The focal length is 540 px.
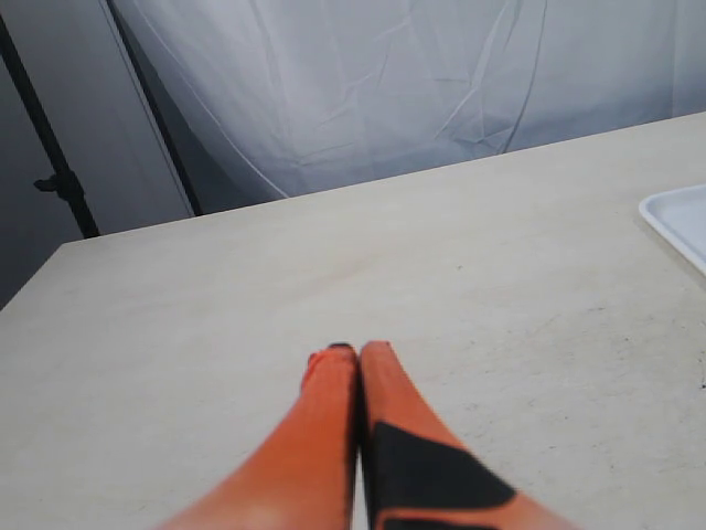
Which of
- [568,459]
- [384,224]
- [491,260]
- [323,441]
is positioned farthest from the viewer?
[384,224]

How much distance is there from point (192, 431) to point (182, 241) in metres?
0.334

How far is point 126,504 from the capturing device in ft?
1.144

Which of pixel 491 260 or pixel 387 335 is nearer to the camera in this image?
pixel 387 335

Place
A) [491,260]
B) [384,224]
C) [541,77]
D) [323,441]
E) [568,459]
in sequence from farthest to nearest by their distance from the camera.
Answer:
[541,77] → [384,224] → [491,260] → [568,459] → [323,441]

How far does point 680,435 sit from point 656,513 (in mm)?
55

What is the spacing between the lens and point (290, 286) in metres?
0.537

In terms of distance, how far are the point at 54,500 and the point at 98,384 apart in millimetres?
112

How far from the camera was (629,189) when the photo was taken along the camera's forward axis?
0.572 m

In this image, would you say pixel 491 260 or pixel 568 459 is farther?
pixel 491 260

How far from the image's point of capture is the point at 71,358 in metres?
0.504

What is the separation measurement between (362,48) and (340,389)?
680 mm

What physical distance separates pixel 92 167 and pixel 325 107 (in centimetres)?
42.4

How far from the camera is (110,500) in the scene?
354mm

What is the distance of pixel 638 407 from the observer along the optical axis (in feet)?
1.106

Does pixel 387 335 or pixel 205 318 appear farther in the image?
pixel 205 318

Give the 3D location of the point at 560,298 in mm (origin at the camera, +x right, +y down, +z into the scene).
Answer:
(168, 47, 438)

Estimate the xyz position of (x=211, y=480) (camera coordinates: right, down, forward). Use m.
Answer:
(-0.090, 0.154, 0.351)

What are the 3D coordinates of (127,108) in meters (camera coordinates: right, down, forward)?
(-0.336, -0.198, 0.822)

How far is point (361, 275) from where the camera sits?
528 millimetres

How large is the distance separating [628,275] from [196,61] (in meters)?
0.582

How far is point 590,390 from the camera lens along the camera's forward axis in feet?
1.166

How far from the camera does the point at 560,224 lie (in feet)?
1.761
